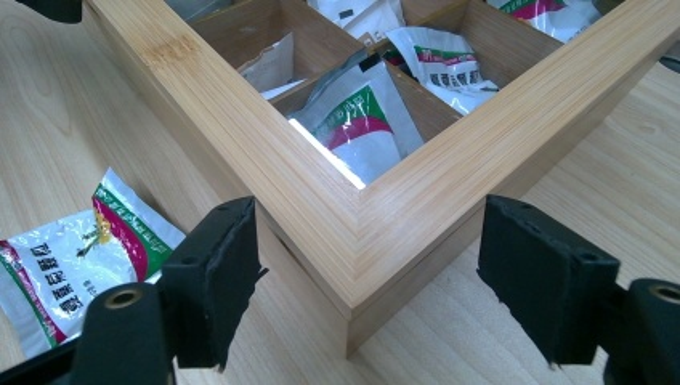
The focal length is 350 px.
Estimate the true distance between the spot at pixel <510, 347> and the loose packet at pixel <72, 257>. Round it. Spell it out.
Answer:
twenty-two centimetres
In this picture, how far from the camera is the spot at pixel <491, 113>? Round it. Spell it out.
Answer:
twelve centimetres
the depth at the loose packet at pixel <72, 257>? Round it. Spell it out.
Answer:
eighteen centimetres
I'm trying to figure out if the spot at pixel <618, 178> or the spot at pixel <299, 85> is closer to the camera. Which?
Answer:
the spot at pixel <299, 85>
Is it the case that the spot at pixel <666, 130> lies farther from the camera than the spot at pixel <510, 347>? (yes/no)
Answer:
yes
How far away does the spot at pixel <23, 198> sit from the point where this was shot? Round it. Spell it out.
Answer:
twenty centimetres
